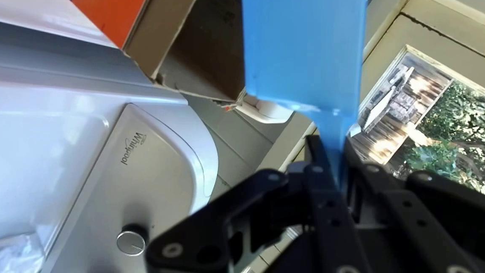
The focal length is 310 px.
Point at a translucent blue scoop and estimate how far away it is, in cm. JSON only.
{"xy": [303, 2], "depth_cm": 13.8}
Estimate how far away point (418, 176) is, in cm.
12.0
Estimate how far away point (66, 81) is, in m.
0.403
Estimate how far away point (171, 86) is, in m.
0.203
